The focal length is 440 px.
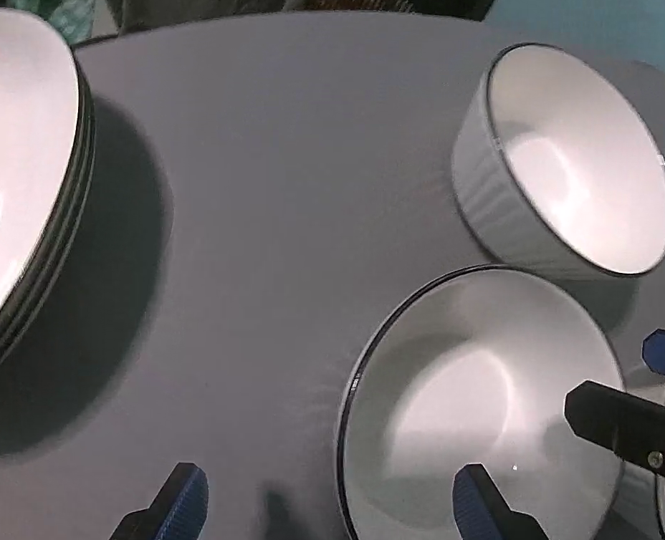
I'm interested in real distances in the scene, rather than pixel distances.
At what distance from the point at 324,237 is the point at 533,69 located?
13.3cm

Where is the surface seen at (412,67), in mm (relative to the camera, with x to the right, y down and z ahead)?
(40, -104, 203)

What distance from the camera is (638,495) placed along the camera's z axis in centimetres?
13.5

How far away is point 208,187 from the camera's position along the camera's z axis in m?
0.167

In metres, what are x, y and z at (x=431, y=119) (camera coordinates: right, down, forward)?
(0.046, -0.073, 0.197)

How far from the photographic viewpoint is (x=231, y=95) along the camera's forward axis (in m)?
0.179

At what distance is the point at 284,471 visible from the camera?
0.147m

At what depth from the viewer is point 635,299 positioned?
204 millimetres

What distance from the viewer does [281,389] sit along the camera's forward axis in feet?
0.506

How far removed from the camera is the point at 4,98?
14.4cm

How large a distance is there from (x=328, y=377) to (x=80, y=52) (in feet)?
0.632

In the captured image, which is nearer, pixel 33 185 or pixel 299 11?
pixel 33 185

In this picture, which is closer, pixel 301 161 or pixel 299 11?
pixel 301 161

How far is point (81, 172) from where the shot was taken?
0.127 m

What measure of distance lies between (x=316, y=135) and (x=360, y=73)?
0.145 ft

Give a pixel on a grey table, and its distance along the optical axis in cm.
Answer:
[258,173], 17.2 cm

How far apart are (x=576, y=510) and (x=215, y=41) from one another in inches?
9.97

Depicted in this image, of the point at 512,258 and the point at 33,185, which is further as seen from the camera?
the point at 512,258
